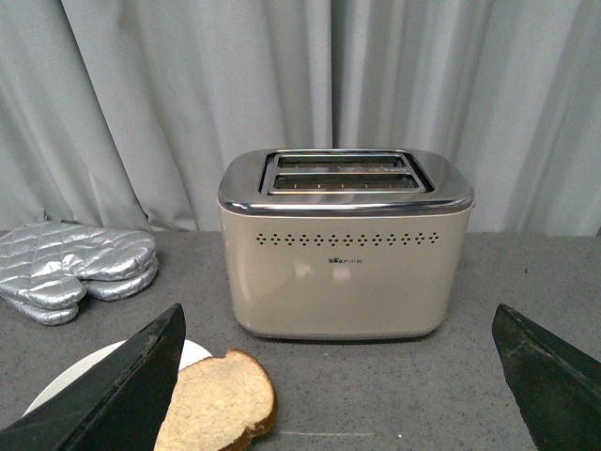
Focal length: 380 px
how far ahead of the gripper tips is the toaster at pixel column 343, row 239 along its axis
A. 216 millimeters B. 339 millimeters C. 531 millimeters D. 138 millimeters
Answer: A. 216 millimeters
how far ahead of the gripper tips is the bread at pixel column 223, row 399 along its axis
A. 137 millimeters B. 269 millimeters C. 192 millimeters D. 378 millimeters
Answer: A. 137 millimeters
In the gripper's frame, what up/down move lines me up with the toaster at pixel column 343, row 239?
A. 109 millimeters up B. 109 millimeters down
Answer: B. 109 millimeters down
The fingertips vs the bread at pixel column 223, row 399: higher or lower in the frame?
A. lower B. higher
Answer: B. higher
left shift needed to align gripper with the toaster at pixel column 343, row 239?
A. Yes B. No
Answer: B. No
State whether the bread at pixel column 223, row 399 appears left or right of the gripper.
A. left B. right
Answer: A. left
